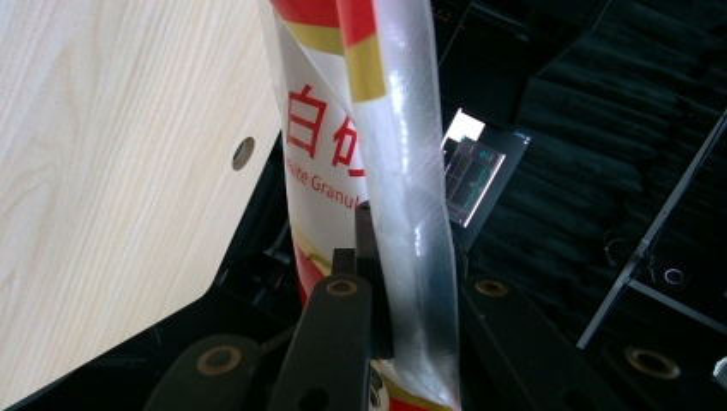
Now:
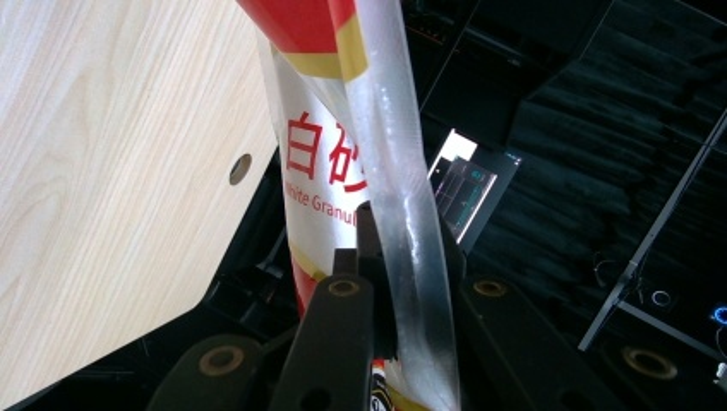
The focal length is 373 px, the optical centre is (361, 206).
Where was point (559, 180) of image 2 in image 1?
[569, 159]
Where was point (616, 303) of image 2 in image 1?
[627, 283]
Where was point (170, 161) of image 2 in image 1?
[169, 146]
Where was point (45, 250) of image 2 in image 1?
[40, 243]
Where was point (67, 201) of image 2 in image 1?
[60, 189]
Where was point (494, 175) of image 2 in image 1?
[503, 155]
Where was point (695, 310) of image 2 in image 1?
[708, 288]
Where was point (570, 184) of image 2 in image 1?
[580, 162]
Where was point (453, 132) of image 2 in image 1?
[460, 112]
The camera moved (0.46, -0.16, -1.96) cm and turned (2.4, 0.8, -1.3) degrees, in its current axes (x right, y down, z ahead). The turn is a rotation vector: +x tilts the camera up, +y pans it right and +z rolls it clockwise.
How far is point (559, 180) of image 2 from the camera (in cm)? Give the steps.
Same point in image 1: (569, 159)
Lens distortion: small
Without the rotation = (569, 159) rotated by (-2.4, -0.8, 1.3) degrees = (562, 180)
Shift in x = 562 - 559 = 3 px, too small to triangulate
Estimated depth: about 193.9 cm
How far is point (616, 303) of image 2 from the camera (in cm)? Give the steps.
Same point in image 1: (627, 283)
Lens distortion: small
Without the rotation = (627, 283) rotated by (-2.4, -0.8, 1.3) degrees = (620, 305)
Shift in x = 620 - 616 = 4 px, too small to triangulate
Estimated depth: about 193.7 cm
